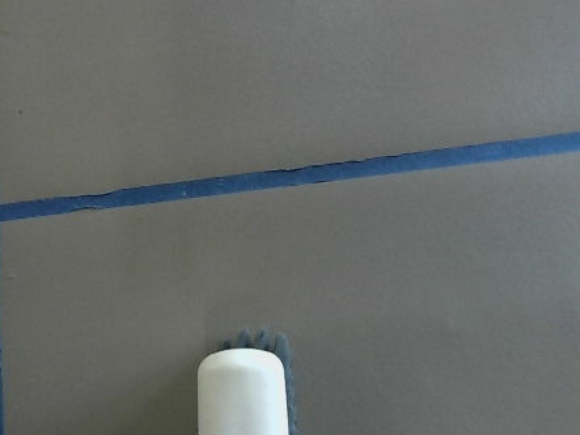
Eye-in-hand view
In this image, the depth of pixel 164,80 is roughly 13.6 inches.
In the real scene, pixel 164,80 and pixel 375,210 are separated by 5.5 inches, point to point.
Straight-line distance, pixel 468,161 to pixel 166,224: 6.6 inches.
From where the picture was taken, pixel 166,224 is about 13.2 inches away.
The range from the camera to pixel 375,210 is 12.8 inches.
